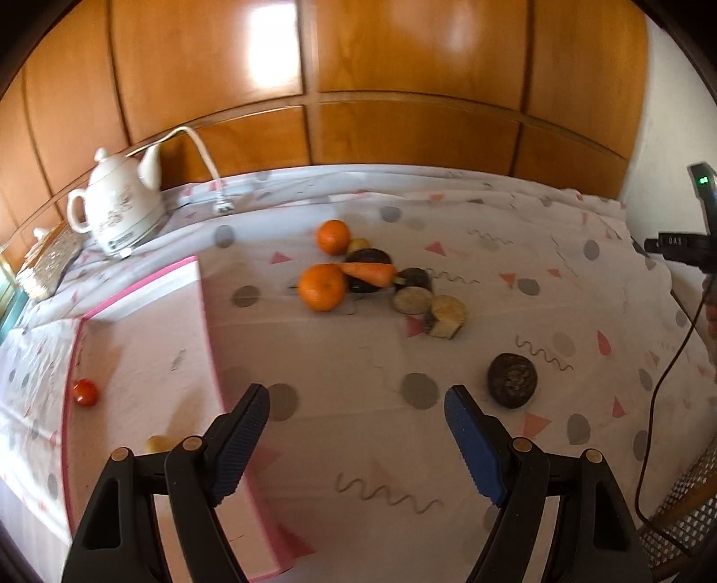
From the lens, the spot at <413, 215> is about 351 millimeters away.
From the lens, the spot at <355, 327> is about 237 millimeters away.
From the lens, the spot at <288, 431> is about 174 millimeters away.
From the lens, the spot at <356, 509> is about 138 millimeters away.
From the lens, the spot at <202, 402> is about 182 millimeters away.
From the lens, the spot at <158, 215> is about 375 millimeters away.
